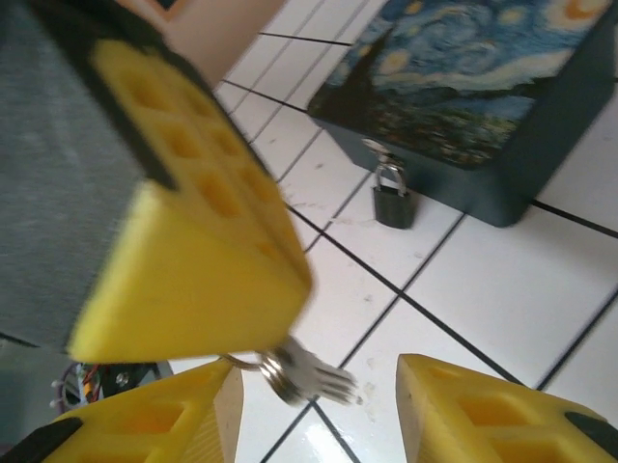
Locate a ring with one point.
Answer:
[278, 373]

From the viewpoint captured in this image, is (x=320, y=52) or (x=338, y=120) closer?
(x=338, y=120)

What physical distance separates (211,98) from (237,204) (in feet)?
0.129

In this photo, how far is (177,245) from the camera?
0.188 ft

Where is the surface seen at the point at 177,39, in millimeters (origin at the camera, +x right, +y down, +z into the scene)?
(-217, -325, 626)

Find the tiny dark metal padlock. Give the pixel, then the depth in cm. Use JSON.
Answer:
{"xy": [392, 204], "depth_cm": 28.2}

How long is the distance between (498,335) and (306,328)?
0.461 ft

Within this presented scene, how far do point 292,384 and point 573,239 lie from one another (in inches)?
8.58

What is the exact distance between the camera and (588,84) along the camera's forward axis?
0.706 ft

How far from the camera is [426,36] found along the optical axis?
0.870ft

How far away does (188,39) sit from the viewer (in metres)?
0.632

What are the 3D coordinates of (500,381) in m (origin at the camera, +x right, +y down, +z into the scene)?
(0.037, 0.028, 0.073)

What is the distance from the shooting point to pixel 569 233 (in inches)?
8.89

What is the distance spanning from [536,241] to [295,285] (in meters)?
0.216

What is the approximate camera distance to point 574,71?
0.650 ft

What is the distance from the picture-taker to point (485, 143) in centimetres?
20.0

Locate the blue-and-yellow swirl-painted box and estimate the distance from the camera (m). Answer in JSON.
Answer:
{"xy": [463, 87], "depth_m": 0.225}

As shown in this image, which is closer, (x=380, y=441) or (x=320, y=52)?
(x=380, y=441)

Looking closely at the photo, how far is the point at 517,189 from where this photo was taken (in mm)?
221

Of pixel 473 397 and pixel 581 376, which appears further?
pixel 581 376
